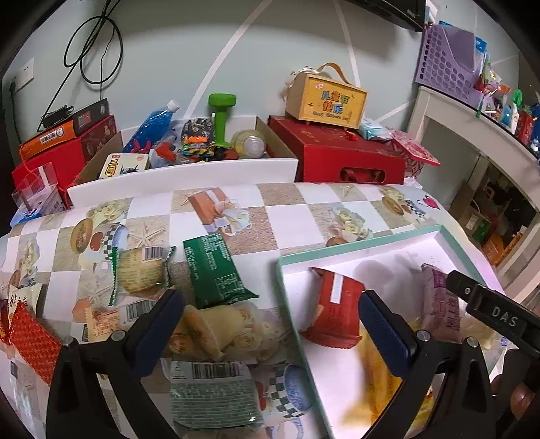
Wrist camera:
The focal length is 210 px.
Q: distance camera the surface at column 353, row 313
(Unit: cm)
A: 15.8
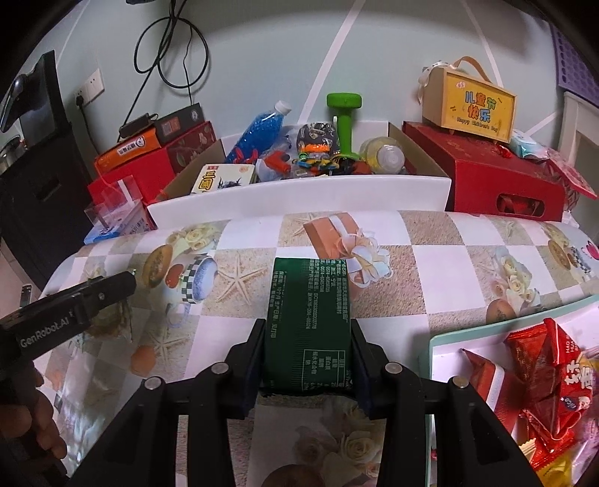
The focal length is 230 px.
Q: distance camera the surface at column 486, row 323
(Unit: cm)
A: 14.1
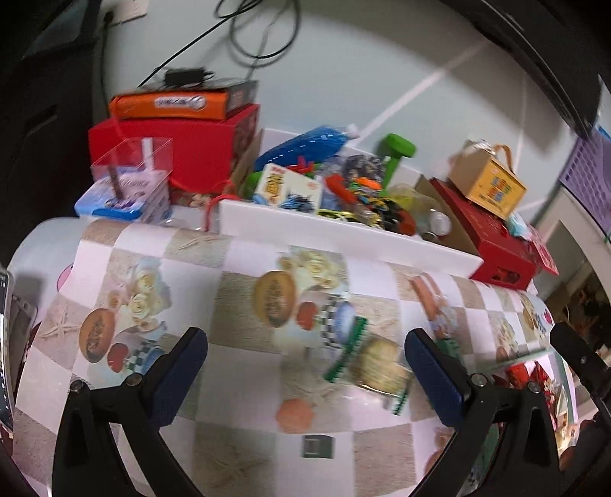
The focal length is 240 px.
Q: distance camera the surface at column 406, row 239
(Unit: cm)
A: 28.3
